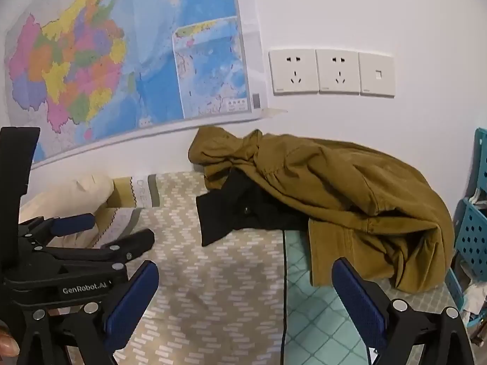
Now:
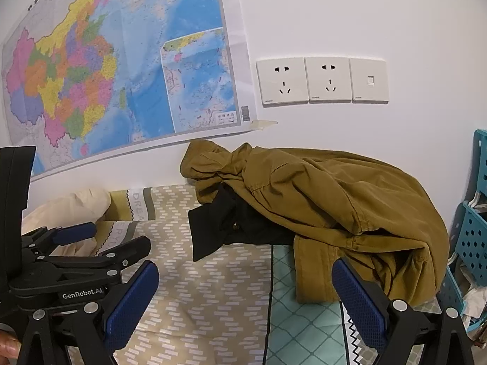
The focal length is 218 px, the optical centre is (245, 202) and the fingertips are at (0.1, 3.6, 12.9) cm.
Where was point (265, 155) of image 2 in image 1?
[278, 140]
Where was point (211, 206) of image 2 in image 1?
[220, 192]
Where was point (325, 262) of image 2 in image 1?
[340, 245]
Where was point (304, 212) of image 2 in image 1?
[319, 194]
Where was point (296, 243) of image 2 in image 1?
[311, 226]
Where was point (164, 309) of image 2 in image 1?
[172, 295]
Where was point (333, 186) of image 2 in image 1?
[350, 168]
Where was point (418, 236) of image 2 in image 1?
[431, 218]
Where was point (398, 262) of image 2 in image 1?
[410, 245]
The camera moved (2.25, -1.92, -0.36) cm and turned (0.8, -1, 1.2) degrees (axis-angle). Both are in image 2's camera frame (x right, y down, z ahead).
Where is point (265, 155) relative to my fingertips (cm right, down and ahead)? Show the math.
Match in image 1: (278, 140)
Lens distortion: too large to triangulate
Estimated depth ~ 30.8 cm
Right of the camera = (x - centre x) * depth / focal length = (265 - 245) * 30.8 / 218 = 2.8 cm
Down from the camera = (y - centre y) * depth / focal length = (155 - 202) * 30.8 / 218 = -6.6 cm
Offset = (right, down, depth) - fingertips = (2.8, -6.6, 30.8) - (0.1, 3.6, 12.9) = (2.7, -10.2, 17.9) cm
If I closed now, would that point be between the fingertips? no
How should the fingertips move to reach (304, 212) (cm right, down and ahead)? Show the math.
Match in image 1: (319, 194)
Lens distortion: too large to triangulate
Estimated depth ~ 24.5 cm
Right of the camera ~ 6.8 cm
Down from the camera ~ 1.2 cm
Offset = (right, down, depth) - fingertips = (6.8, 1.2, 24.5) - (0.1, 3.6, 12.9) = (6.7, -2.4, 11.6) cm
If I closed now, would that point be between the fingertips? no
